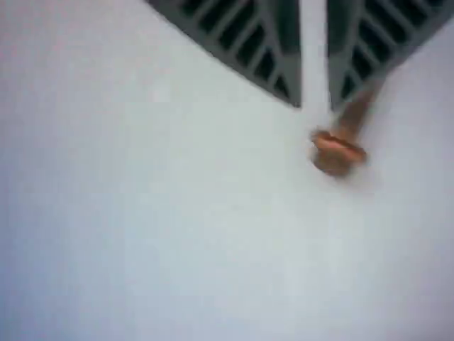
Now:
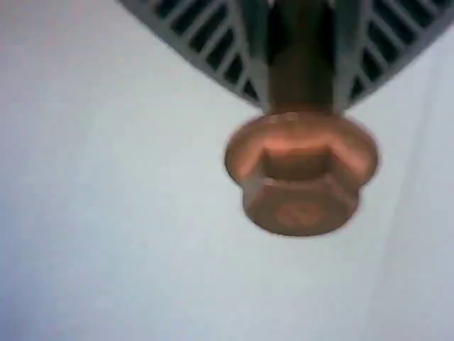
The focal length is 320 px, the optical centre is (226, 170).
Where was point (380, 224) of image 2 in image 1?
[356, 316]
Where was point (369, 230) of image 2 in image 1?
[347, 323]
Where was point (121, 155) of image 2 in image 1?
[69, 292]
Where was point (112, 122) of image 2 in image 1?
[44, 257]
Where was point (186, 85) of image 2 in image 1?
[117, 202]
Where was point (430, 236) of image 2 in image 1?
[403, 318]
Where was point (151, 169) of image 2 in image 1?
[108, 301]
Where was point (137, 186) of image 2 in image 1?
[100, 321]
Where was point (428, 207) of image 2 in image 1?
[398, 293]
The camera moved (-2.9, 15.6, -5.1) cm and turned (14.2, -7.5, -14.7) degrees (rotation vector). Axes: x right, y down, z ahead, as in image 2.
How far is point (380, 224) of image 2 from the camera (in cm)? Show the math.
Same point in image 1: (356, 316)
Lens distortion: small
Corrected for the turn = (356, 316) rotated by (-14.2, 7.5, 14.7) degrees = (373, 485)
Parallax in y = 485 - 224 = 261 px
Pixels from centre = 485 - 170 = 315 px
Depth = (focal length * move down - pixels from centre * move ahead) / parallax = (320 * 15.6 - 315 * (-5.1)) / 261 = (4992 - (-1606.5)) / 261 = 6598.5 / 261 = 25.3 cm
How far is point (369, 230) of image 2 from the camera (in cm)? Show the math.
Same point in image 1: (347, 323)
Lens distortion: small
Corrected for the turn = (347, 323) rotated by (-14.2, 7.5, 14.7) degrees = (360, 491)
Parallax in y = 491 - 230 = 261 px
Pixels from centre = 491 - 170 = 321 px
Depth = (focal length * move down - pixels from centre * move ahead) / parallax = (320 * 15.6 - 321 * (-5.1)) / 261 = (4992 - (-1637.1)) / 261 = 6629.1 / 261 = 25.4 cm
